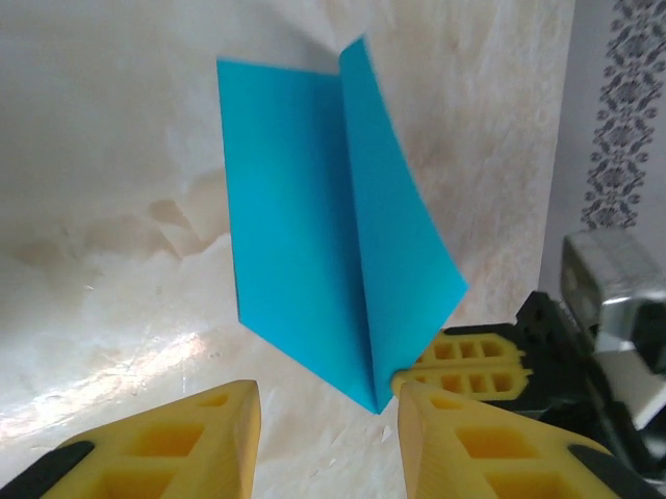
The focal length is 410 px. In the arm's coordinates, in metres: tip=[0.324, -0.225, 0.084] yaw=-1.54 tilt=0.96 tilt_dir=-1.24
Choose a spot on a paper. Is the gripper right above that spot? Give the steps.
Paper: at (312, 208)
Where the gripper would land: (161, 330)
Error right in the image: about 0.077 m
Error up in the image: about 0.034 m
Image right, in the arm's axes = (cos(yaw), sin(yaw)) = (cos(-1.54), sin(-1.54)) = (0.031, -1.000)
Image up, in the arm's axes = (-sin(yaw), cos(yaw)) = (1.000, 0.031)
Move = error right * image right + error up * image up = 0.077 * (0.031, -1.000) + 0.034 * (1.000, 0.031) = (0.036, -0.076) m
Goal = tip + move = (0.324, -0.225) + (0.036, -0.076) = (0.360, -0.301) m
Distance to move = sqrt(0.036^2 + (-0.076)^2) = 0.084 m
Lined up (within 0.02 m)? 0.084 >= 0.02, so no
